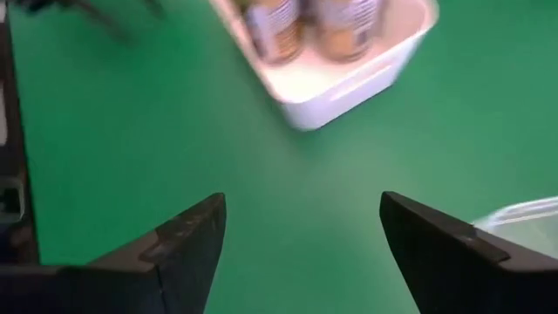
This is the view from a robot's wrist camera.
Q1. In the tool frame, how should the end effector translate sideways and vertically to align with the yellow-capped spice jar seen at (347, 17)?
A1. right by 48 millimetres; up by 82 millimetres

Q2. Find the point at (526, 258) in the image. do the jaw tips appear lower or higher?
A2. higher

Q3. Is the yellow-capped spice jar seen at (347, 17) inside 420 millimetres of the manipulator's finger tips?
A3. yes

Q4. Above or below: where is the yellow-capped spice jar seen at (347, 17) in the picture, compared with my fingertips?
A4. above

